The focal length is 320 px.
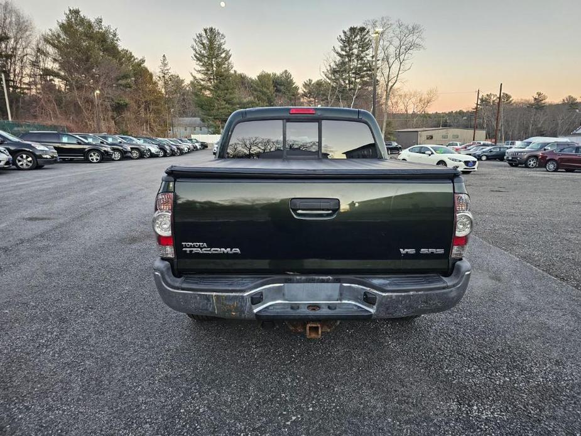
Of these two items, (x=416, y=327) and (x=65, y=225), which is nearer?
(x=416, y=327)

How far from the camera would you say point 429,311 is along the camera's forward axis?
212cm

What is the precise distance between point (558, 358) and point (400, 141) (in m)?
74.9

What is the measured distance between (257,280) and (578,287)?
13.3ft

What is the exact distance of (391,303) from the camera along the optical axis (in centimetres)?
205

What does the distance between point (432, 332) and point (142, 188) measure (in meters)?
10.5

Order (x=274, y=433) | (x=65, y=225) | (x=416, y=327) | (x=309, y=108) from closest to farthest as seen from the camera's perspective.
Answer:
(x=274, y=433), (x=416, y=327), (x=309, y=108), (x=65, y=225)

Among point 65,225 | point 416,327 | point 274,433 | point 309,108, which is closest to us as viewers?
point 274,433

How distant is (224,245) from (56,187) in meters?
11.3

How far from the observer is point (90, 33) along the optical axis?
1699 inches

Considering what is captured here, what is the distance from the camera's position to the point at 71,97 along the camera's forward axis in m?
41.6

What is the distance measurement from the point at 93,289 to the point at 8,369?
1.38 meters

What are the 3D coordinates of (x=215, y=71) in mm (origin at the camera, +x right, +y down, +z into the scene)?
(-14627, -28630, 62762)

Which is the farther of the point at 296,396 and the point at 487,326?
the point at 487,326

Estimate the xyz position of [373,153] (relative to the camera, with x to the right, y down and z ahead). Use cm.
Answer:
(97, -76, 375)

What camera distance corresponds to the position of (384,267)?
2.14 metres

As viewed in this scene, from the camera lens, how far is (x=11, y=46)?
42.3 metres

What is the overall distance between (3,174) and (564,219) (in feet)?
63.8

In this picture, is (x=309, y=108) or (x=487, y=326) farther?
(x=309, y=108)

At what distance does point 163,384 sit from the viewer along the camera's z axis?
87.3 inches

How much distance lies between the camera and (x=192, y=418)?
1944 millimetres

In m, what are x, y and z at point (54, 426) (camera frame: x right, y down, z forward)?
(-1.38, 1.22, 1.87)

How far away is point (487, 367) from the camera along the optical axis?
2414 mm
